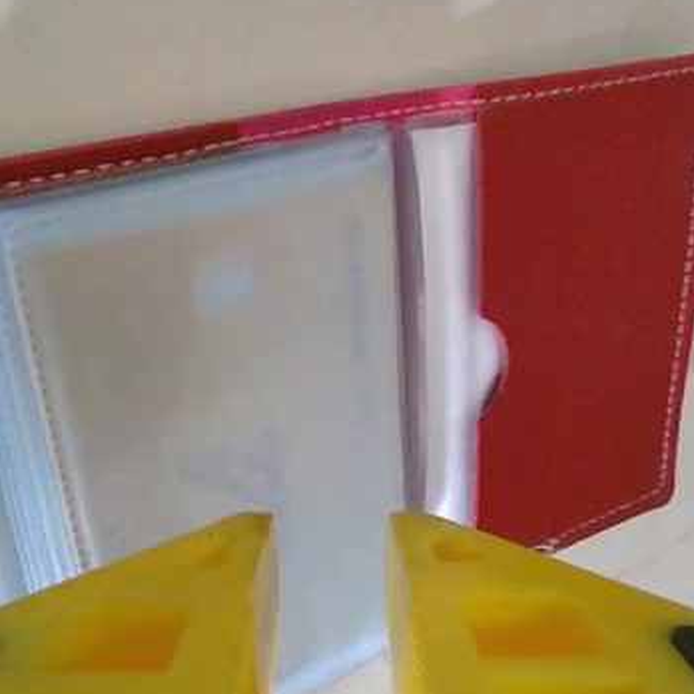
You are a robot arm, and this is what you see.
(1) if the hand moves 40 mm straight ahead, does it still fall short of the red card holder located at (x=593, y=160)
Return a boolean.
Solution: true
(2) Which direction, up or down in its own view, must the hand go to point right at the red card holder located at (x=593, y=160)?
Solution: up
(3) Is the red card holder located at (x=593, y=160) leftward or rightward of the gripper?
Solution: right
